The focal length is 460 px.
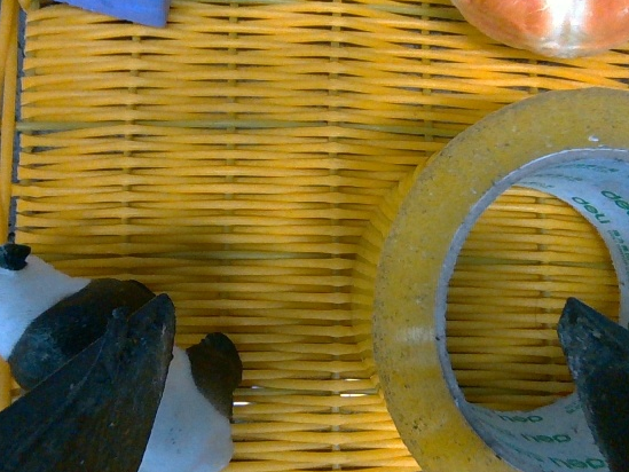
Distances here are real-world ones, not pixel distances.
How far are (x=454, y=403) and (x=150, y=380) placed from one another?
0.066 meters

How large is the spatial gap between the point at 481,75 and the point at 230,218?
100mm

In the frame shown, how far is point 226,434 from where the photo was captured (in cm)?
11.8

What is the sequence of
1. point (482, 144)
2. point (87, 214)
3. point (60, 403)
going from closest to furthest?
point (60, 403), point (482, 144), point (87, 214)

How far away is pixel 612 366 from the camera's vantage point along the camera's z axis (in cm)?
8.4

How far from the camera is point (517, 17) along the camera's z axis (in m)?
0.129

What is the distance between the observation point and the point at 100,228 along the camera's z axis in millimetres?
146

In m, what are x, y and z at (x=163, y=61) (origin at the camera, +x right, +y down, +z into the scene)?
(-0.050, -0.058, 0.152)

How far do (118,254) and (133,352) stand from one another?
0.248ft

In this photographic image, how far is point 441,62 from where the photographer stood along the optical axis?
0.526 feet

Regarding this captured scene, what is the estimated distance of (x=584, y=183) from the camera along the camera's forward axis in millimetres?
133

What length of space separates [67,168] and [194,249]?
0.158 ft

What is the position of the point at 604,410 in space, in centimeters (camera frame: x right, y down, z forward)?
(5.6, 3.4, 8.6)

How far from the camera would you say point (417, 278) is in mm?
104

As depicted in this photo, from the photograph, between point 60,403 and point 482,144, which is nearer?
point 60,403

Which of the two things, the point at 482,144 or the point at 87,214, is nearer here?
the point at 482,144

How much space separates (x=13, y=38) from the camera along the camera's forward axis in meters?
0.147

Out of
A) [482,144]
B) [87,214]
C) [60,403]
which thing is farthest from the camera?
[87,214]

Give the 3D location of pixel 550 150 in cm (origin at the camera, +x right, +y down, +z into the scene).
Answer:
(5.6, -2.0, 10.7)

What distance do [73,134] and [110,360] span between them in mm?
100

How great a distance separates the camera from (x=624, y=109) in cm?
10.8

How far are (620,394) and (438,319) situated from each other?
0.037 metres
